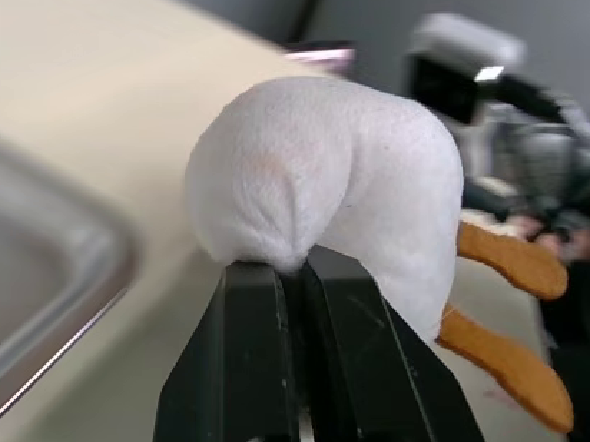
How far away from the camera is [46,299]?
0.254 meters

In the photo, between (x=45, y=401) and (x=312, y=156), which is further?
(x=45, y=401)

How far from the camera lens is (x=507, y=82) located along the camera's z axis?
1.002 feet

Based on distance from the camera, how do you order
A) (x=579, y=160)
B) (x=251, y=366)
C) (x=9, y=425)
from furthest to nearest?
1. (x=579, y=160)
2. (x=9, y=425)
3. (x=251, y=366)

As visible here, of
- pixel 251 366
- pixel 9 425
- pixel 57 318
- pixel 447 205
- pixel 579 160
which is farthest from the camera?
pixel 579 160

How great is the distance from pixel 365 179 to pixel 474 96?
194mm

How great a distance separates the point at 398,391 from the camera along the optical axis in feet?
0.213

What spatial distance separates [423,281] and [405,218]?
0.013 meters

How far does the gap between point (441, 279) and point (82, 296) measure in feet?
0.642

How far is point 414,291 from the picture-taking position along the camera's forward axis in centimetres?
11.3

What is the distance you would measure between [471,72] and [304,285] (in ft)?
0.693

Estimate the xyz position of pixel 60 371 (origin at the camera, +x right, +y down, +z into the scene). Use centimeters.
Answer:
(-9.7, 6.3, 22.6)

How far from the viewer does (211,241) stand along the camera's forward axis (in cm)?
9.2

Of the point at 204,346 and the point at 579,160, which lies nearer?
the point at 204,346

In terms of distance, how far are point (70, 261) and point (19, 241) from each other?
3.0 centimetres

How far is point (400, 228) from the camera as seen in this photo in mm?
111

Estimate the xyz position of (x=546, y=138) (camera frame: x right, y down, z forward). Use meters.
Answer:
(0.150, -0.050, 0.354)

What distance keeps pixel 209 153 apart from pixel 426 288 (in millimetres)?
50

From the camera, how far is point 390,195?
0.361ft

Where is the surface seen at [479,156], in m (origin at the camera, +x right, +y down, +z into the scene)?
(0.096, -0.034, 0.306)

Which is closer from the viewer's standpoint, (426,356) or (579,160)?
(426,356)

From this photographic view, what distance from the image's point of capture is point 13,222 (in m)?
0.290

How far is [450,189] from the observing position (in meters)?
0.118
